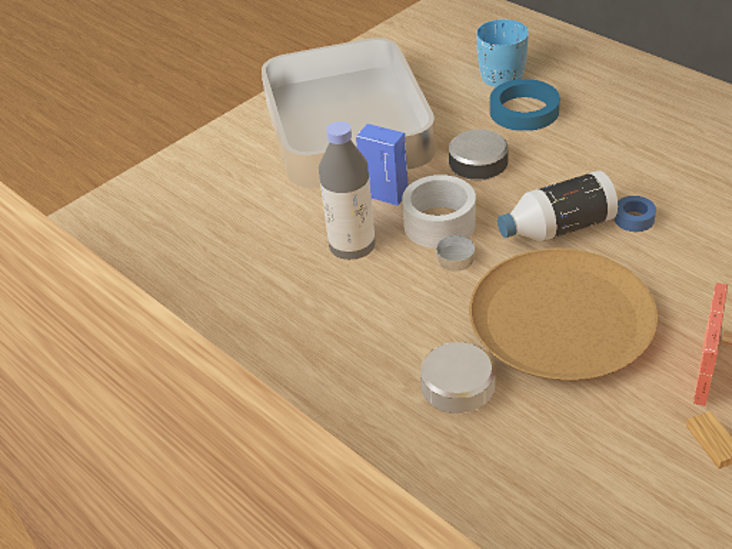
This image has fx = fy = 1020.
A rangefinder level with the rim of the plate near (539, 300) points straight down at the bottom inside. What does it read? 0.6 inches
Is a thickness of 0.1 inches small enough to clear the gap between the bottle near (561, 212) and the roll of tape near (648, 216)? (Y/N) Y
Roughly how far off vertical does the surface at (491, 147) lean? 90 degrees
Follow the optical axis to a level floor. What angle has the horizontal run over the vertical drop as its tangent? 47 degrees
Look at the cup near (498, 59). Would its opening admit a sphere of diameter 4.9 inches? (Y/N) N
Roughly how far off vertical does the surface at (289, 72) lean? 0 degrees
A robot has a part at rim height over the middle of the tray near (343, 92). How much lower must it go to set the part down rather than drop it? 2.0 inches
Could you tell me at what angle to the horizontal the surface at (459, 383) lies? 0 degrees
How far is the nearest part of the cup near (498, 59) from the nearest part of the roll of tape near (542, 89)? 0.6 inches
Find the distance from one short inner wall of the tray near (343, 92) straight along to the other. 10.6 inches
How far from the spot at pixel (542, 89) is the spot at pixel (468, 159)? 8.9 inches
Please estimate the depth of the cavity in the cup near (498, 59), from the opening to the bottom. 3.0 inches
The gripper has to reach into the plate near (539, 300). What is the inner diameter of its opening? 8.5 inches
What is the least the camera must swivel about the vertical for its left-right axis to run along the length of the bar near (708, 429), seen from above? 70 degrees
